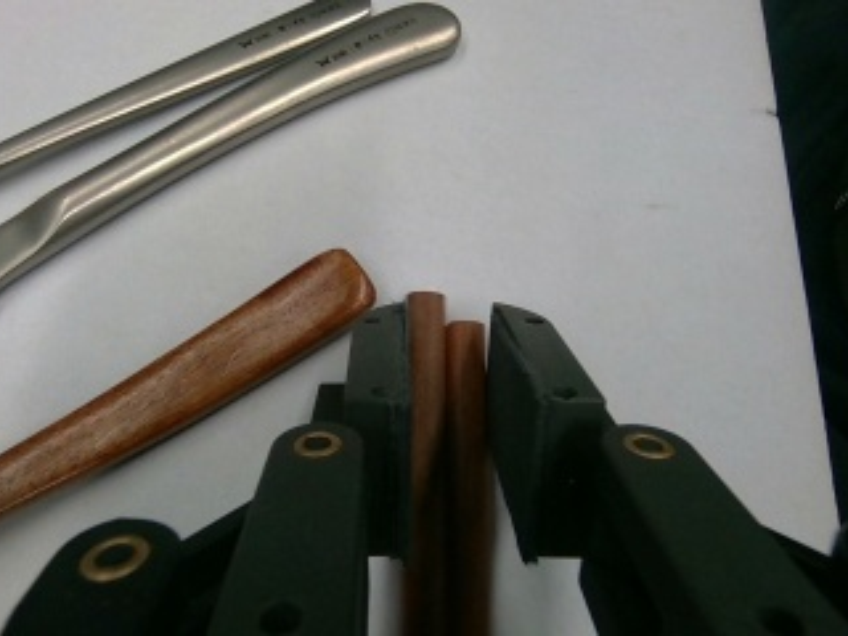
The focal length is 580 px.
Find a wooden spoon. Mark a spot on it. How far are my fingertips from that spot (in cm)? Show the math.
Where the fingertips would meet: pixel (450, 350), depth ≈ 11.2 cm
Wooden spoon: pixel (125, 409), depth ≈ 10.3 cm
Forward = object depth - fingertip depth = 10.3 - 11.2 = -0.9 cm
Right of the fingertips ≈ -5.9 cm
Down from the fingertips ≈ 1.0 cm
Distance = √(forward² + right² + down²) = √((-0.9)² + (-5.9)² + 1.0²) = 6.1 cm
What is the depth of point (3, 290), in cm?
11.9
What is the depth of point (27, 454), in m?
0.098
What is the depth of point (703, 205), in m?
0.129
